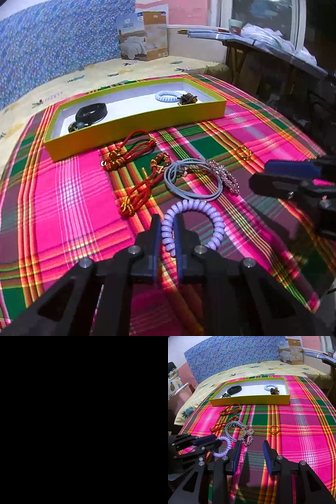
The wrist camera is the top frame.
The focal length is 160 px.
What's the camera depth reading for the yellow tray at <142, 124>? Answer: 7.9 inches
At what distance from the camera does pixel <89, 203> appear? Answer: 5.3 inches
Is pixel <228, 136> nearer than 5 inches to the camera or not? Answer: No
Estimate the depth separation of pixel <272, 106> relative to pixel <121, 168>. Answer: 35.8 inches
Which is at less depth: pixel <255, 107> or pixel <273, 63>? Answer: Pixel <255, 107>
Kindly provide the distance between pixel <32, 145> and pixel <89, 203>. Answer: 7.7 inches
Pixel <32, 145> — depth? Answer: 8.0 inches
